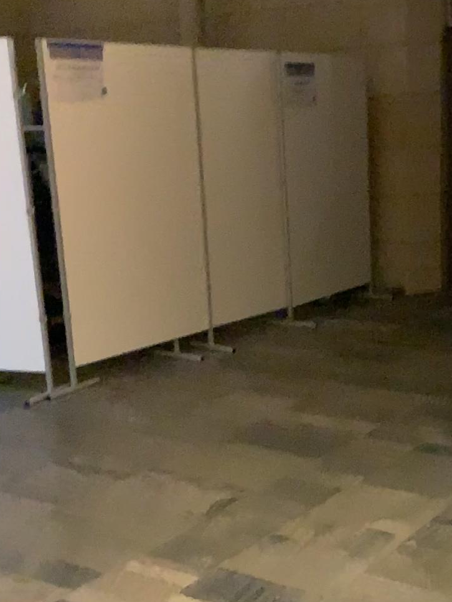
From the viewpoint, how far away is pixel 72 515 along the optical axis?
3.80m

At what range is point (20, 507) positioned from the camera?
393cm

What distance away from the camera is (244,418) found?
4885mm

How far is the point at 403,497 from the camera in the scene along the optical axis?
3791 mm

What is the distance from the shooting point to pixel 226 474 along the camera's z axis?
164 inches

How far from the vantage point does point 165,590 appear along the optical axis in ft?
10.3
